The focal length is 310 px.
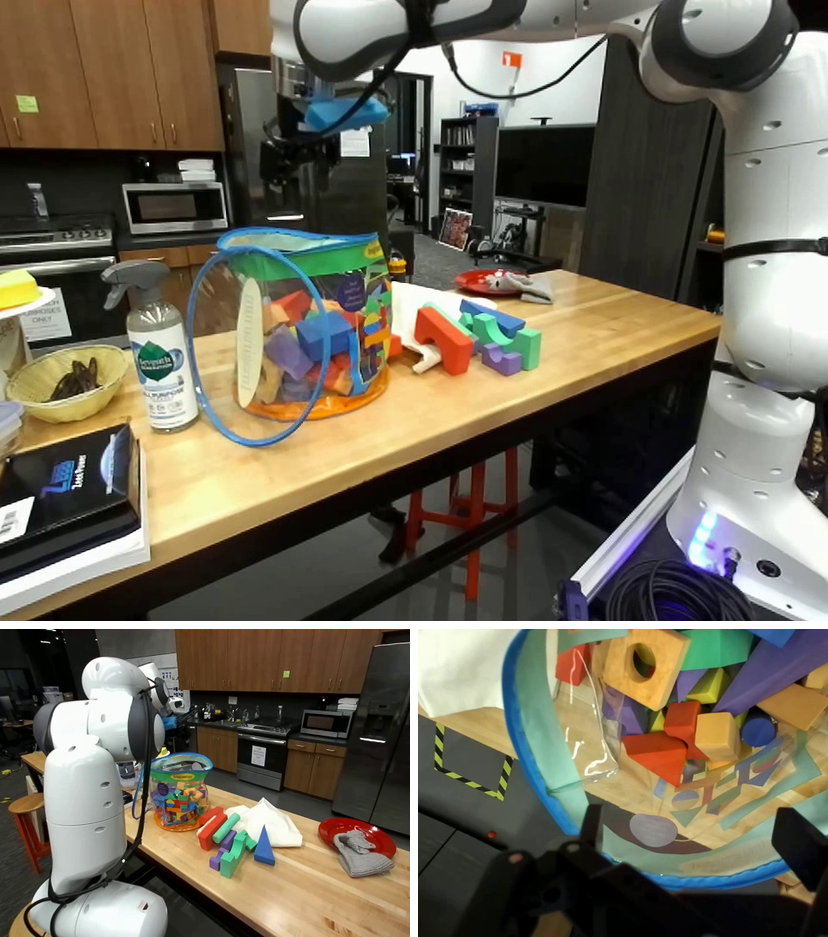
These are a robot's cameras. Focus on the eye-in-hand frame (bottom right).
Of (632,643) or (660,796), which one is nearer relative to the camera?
(632,643)

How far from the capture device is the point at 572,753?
56.7 cm

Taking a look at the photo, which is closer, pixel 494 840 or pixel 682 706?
pixel 682 706

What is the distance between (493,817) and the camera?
7.547 feet

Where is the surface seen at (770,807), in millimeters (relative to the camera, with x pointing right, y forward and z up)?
(144, 301, -24)

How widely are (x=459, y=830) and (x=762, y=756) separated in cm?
251.6

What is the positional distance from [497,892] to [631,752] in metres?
0.302

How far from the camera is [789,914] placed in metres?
0.085

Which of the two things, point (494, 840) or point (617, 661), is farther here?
point (494, 840)

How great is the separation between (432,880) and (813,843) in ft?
8.152

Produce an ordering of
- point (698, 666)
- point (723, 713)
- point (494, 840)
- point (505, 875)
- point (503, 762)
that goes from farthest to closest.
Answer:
point (494, 840)
point (503, 762)
point (723, 713)
point (698, 666)
point (505, 875)

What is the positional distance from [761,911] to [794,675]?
0.291 metres

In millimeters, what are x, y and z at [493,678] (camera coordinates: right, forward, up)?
(-201, 493, 162)

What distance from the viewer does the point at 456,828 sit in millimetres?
2460

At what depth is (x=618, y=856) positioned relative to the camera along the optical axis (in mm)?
321

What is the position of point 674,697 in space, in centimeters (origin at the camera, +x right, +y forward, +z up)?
(6.2, 37.1, 10.1)

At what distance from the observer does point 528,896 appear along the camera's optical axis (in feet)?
0.349

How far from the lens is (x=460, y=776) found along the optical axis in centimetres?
211.7

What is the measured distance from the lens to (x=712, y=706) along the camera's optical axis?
0.380m

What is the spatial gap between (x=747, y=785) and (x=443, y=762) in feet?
7.116

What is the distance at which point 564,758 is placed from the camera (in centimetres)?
29.4

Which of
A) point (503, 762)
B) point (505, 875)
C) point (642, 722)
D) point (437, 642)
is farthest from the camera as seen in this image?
point (503, 762)

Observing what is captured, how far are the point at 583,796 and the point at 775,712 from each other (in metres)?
0.228
